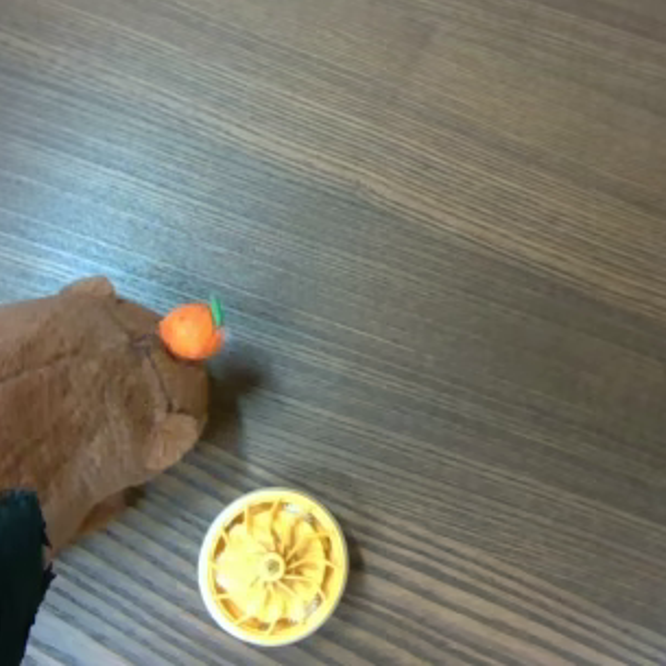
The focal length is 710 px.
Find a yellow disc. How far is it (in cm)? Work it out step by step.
Pixel: (271, 564)
Opposite edges: (199, 567), (346, 567)
Apparent size = 346 − 199 = 147 px
Real size ≈ 5.0 cm
Depth = focal length × real size ÷ apparent size = 710 × 5.0 ÷ 147 = 24.1 cm
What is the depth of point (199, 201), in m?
0.31
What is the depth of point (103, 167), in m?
0.31
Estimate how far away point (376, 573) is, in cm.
26.8
